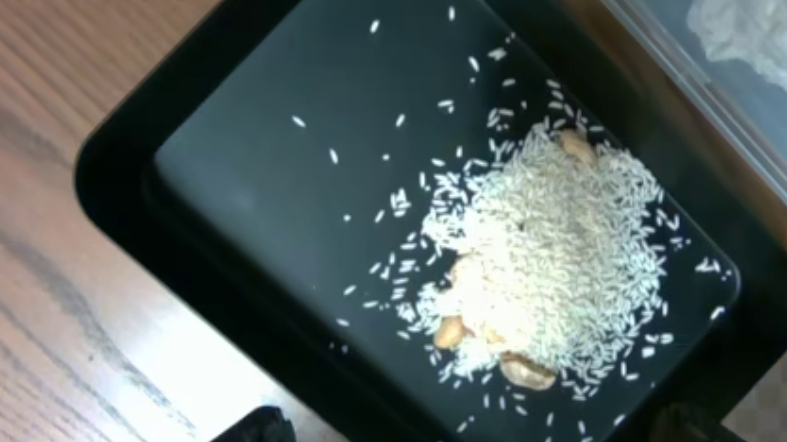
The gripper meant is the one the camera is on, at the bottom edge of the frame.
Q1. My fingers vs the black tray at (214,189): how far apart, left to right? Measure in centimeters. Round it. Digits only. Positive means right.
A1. -11

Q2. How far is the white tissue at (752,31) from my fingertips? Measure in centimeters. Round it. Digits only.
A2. 21

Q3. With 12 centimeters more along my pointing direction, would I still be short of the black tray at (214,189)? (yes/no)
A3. Yes.

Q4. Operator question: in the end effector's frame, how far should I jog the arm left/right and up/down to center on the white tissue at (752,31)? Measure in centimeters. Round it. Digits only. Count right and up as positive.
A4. 11, 3

